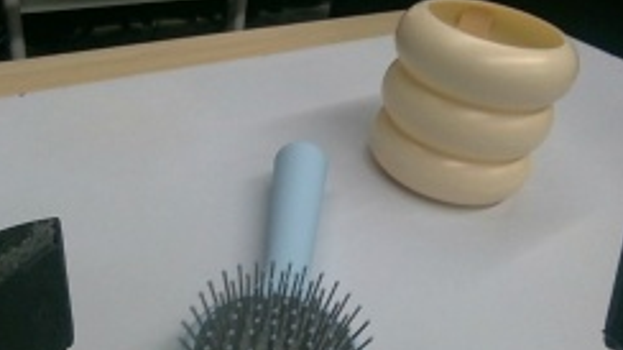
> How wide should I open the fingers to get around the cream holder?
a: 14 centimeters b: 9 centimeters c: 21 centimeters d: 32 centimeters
b
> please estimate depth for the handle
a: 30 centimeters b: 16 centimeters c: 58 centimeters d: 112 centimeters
a
